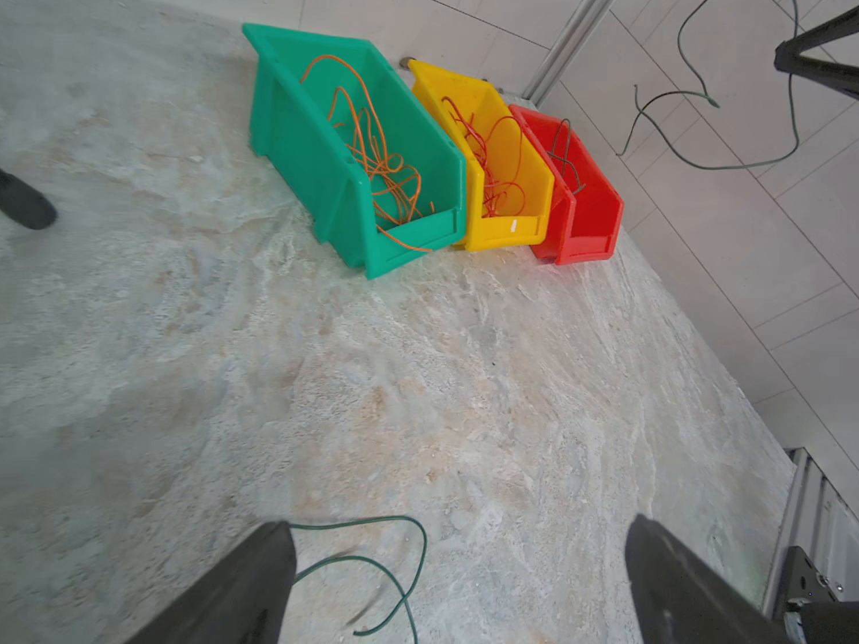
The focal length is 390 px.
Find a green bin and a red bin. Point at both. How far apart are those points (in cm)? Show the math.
Green bin: pixel (295, 135), depth ≈ 28.0 cm
Red bin: pixel (599, 213), depth ≈ 48.9 cm
Difference in the image plane ≈ 29.4 cm
Depth difference = 48.9 - 28.0 = 20.9 cm
Total distance = √(difference in the image plane² + depth difference²) = √(29.4² + 20.9²) = 36.1 cm
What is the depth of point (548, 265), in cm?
46.7
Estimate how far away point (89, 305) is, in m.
0.209
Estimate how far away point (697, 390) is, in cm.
50.8
